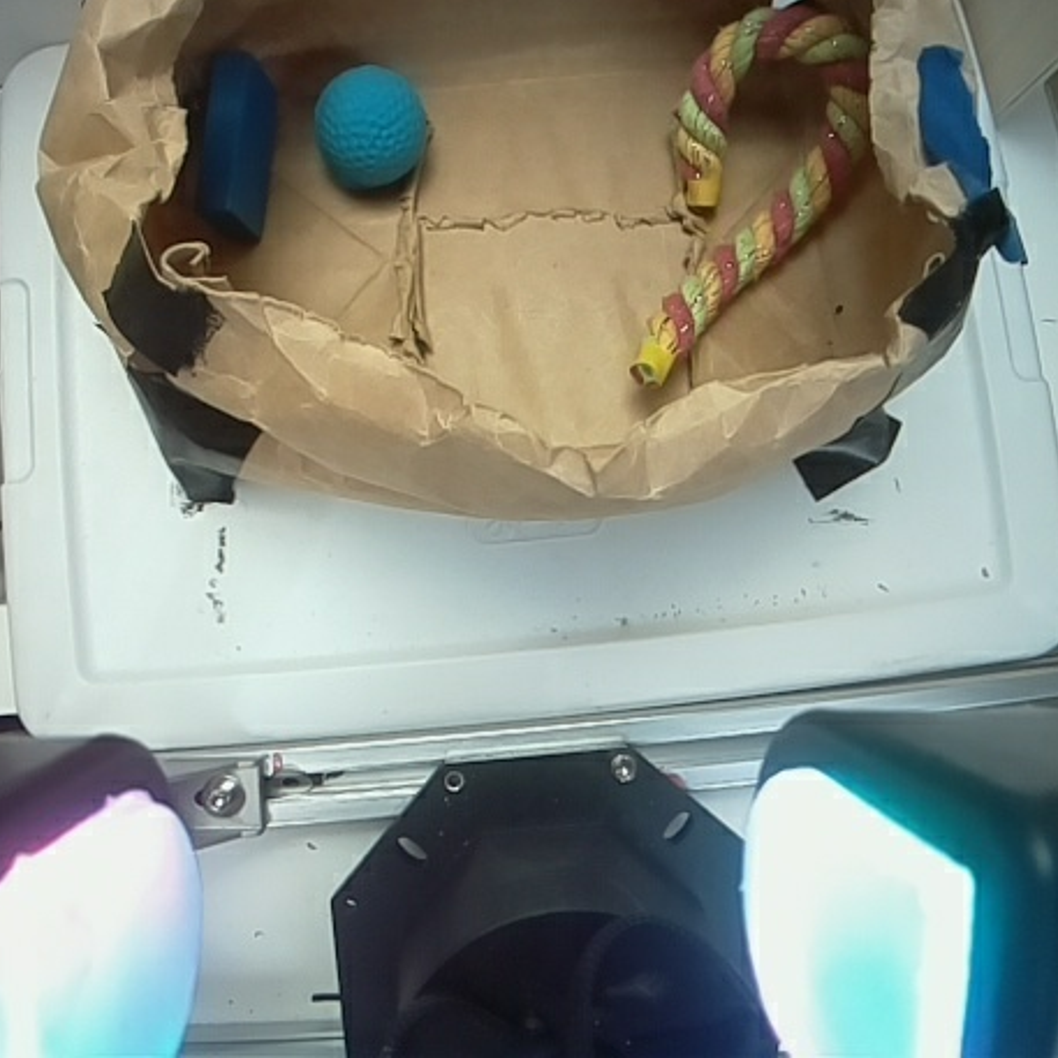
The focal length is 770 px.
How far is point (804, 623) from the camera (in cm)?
27.9
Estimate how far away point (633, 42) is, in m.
0.297
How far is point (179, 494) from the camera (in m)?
0.289
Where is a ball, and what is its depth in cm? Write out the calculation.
Position in the image: (369, 126)
Edges: (372, 65), (372, 190)
Span in pixels = 190 - 65 = 125 px
Real span ~ 4.2 cm
Depth = focal length * real span / span in pixels = 770 * 4.2 / 125 = 25.9 cm
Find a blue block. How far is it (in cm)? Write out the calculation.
Position in the image: (234, 144)
Edges: (232, 238), (244, 51)
Span in pixels = sqrt((244 - 232)**2 + (238 - 51)**2) = 187 px
Real span ~ 7.0 cm
Depth = focal length * real span / span in pixels = 770 * 7.0 / 187 = 28.8 cm
